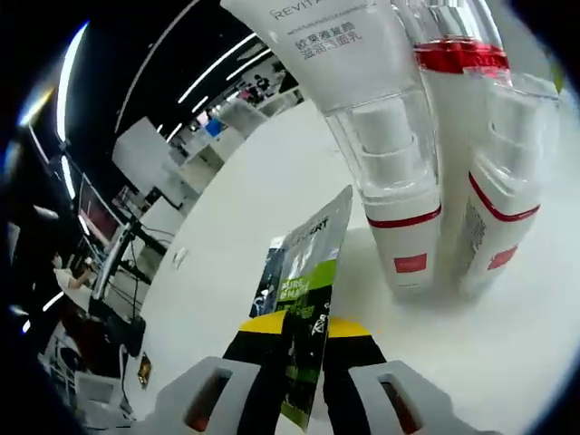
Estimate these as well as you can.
- Is pixel (245,91) farther from the camera than pixel (249,241)? Return a boolean.
= true
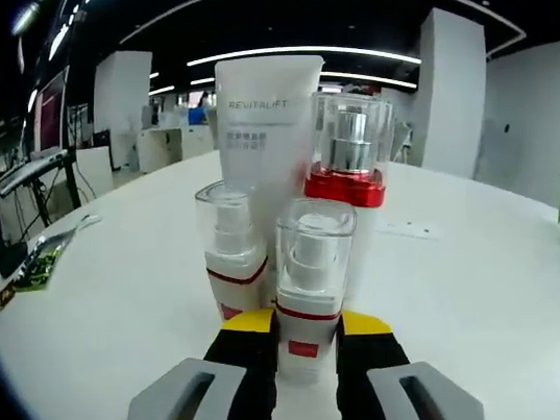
- Is the white tube seen at (266,147) farther from the camera than pixel (405,51)? Return a boolean.
= false
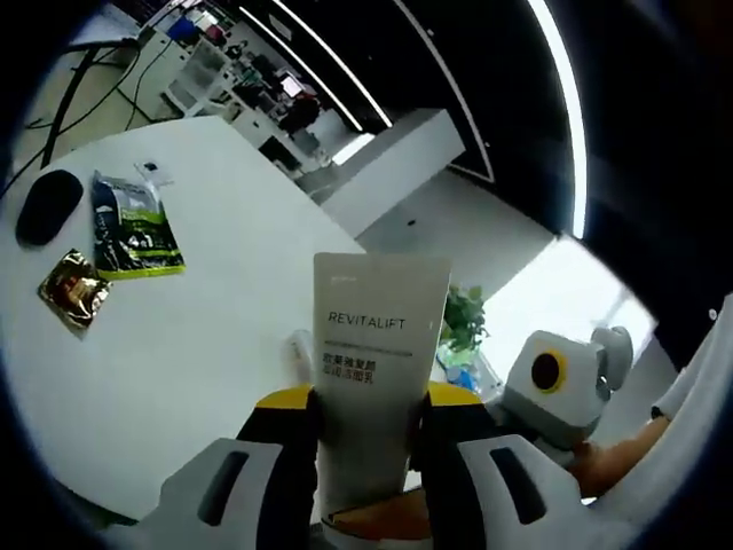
- Is pixel (393,140) farther from the camera than the white table seen at (229,332)? Return a boolean.
= true
